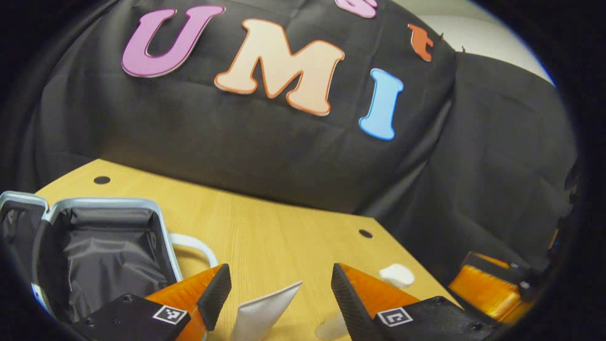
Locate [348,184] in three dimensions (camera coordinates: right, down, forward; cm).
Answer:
(15.9, 5.3, 67.1)

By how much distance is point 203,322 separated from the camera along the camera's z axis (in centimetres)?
6.1

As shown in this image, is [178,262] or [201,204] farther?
[201,204]

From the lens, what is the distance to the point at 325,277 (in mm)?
351

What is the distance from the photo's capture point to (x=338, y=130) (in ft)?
1.944

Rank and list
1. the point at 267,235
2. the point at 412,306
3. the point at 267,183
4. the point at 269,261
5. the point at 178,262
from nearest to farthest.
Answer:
the point at 412,306 < the point at 178,262 < the point at 269,261 < the point at 267,235 < the point at 267,183

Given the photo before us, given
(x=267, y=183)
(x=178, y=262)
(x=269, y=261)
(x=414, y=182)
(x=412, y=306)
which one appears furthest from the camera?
(x=414, y=182)

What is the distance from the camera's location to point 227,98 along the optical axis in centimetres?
46.7

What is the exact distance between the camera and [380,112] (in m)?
0.618

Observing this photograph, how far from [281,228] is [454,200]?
0.655 meters

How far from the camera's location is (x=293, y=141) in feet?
1.853

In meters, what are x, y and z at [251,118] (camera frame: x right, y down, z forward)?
(-0.138, -0.161, 0.508)

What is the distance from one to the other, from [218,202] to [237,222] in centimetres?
9.8

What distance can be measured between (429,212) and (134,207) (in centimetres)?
93.9

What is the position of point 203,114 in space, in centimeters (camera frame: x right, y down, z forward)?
(-26.3, -17.8, 46.7)

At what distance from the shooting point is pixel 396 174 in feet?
2.422

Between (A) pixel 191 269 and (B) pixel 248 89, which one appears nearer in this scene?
(A) pixel 191 269

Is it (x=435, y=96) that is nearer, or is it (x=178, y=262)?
(x=178, y=262)

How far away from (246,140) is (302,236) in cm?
33.3

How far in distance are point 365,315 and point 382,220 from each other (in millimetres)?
793

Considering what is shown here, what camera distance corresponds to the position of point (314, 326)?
0.219 m

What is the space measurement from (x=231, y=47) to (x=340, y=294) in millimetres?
605

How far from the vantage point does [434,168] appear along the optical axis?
727 mm
